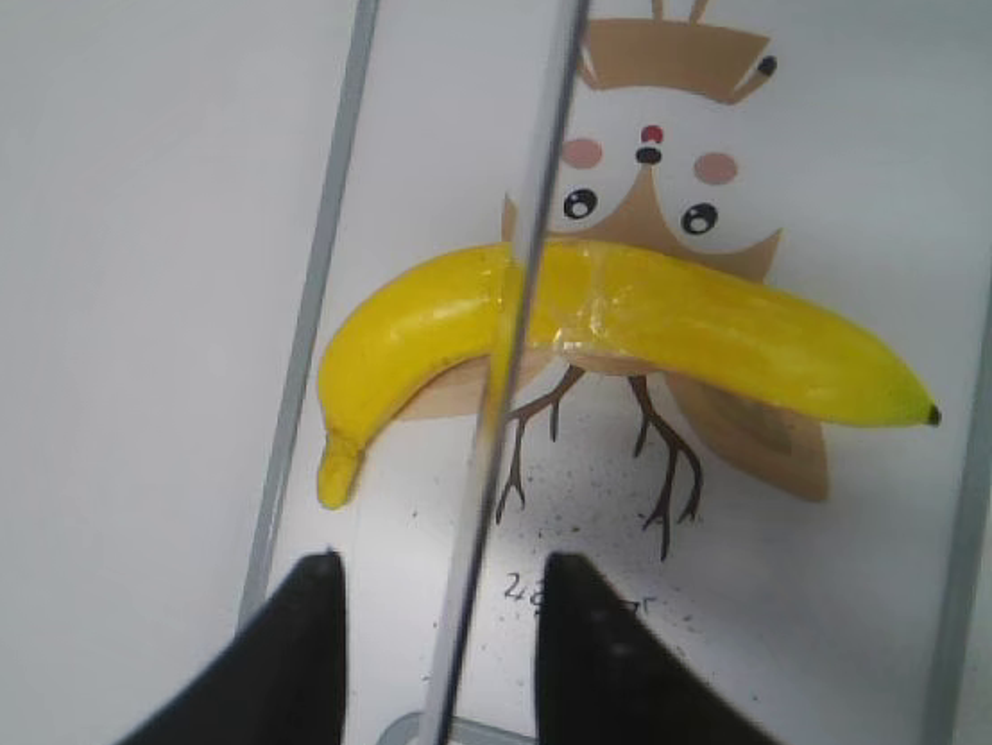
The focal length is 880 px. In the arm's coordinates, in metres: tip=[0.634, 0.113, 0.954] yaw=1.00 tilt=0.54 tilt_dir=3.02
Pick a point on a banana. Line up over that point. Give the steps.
Banana: pixel (692, 319)
Going straight down, the gripper lands at: (566, 550)
Gap right in the image ≈ 0.040 m
Gap up in the image ≈ 0.069 m
Image right, in the arm's axes = (cos(yaw), sin(yaw)) = (cos(1.00), sin(1.00)) = (0.540, 0.841)
Image up, in the arm's axes = (-sin(yaw), cos(yaw)) = (-0.841, 0.540)
Move = gap right × image right + gap up × image up = 0.040 × (0.540, 0.841) + 0.069 × (-0.841, 0.540) = (-0.036, 0.071) m
Goal = tip + move = (0.634, 0.113) + (-0.036, 0.071) = (0.598, 0.184) m
Distance to move = √((-0.036)² + 0.071²) = 0.080 m
Lined up to begin with (within 0.02 m)? 0.080 ≥ 0.02, so no
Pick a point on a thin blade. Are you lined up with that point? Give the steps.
Thin blade: pixel (536, 197)
Going straight down, the gripper lands at: (566, 550)
Gap right in the image ≈ -0.009 m
Gap up in the image ≈ 0.119 m
Image right, in the arm's axes = (cos(yaw), sin(yaw)) = (cos(1.00), sin(1.00)) = (0.540, 0.841)
Image up, in the arm's axes = (-sin(yaw), cos(yaw)) = (-0.841, 0.540)
Move = gap right × image right + gap up × image up = -0.009 × (0.540, 0.841) + 0.119 × (-0.841, 0.540) = (-0.105, 0.057) m
Goal = tip + move = (0.634, 0.113) + (-0.105, 0.057) = (0.529, 0.170) m
Distance to move = √((-0.105)² + 0.057²) = 0.119 m
Lined up (within 0.02 m)? 0.119 ≥ 0.02, so no
